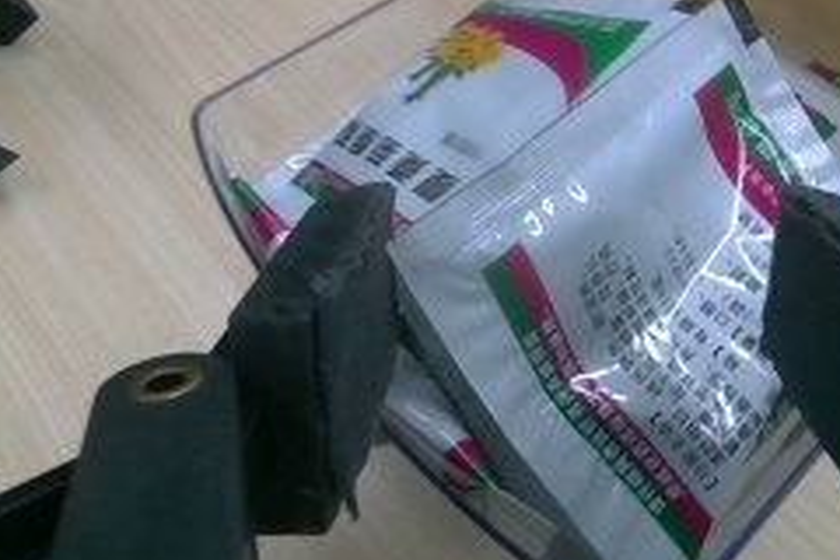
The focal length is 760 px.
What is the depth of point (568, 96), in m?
0.138
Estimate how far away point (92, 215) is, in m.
0.290
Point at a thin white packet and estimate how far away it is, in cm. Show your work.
Location: (582, 267)
Edges: (542, 134), (762, 429)
Apparent size = √((762 − 542)² + (429 − 134)²) = 368 px
True size ≈ 5.9 cm
Distance = focal length × true size ÷ apparent size = 760 × 5.9 ÷ 368 = 12.2 cm
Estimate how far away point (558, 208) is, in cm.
12.0
